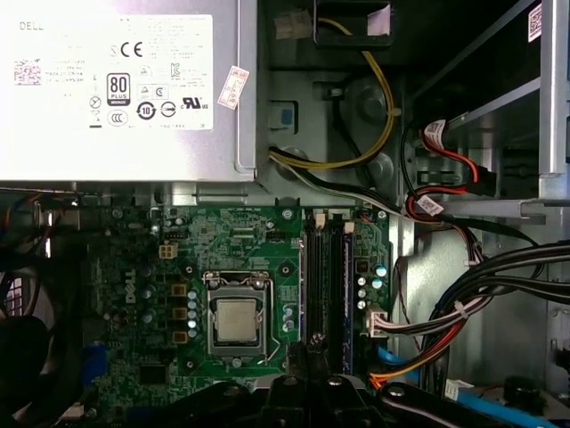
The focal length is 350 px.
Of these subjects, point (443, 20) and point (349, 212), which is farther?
point (349, 212)

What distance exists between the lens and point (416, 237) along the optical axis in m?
0.287

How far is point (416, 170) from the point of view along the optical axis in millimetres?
279

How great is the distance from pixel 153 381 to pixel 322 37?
10.66 inches

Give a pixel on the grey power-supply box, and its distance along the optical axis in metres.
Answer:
[117, 89], 0.130 metres

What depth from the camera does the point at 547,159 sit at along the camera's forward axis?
13.1 centimetres

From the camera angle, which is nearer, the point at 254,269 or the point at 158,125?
the point at 158,125

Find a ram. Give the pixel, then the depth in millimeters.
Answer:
(347, 295), 257 millimeters

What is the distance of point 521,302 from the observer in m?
0.295

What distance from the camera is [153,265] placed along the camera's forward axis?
27.5 centimetres

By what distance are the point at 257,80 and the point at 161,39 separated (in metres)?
0.038

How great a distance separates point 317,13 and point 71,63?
0.308ft

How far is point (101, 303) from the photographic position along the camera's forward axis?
0.276 m

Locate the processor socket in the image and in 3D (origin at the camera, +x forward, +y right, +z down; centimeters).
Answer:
[236,322], at (27.0, -3.7, 8.0)

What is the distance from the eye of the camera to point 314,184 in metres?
0.266

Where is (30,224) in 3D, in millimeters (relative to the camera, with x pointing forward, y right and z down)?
(217, -158, 4)

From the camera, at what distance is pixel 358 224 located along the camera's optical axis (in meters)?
0.275

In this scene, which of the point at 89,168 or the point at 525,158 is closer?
the point at 89,168

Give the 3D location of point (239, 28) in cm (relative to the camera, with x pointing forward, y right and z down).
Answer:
(13.0, -1.7, -7.0)
